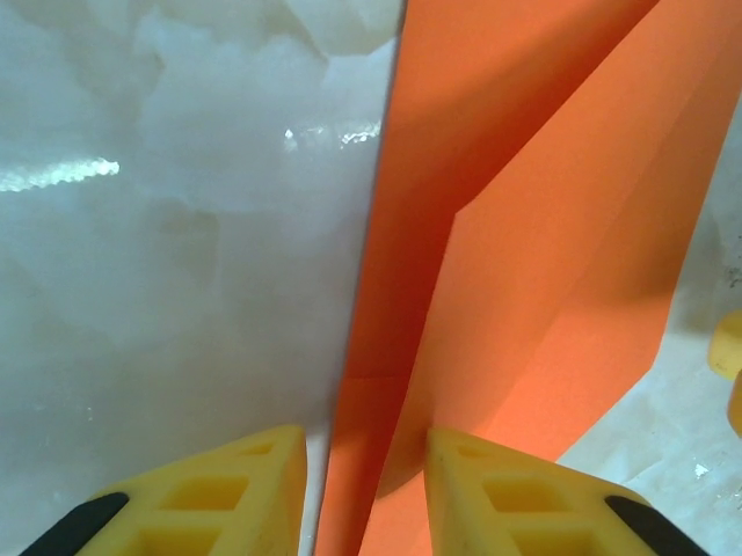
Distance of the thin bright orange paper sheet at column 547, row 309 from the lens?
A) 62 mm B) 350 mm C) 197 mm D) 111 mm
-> D
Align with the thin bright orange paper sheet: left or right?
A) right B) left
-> A
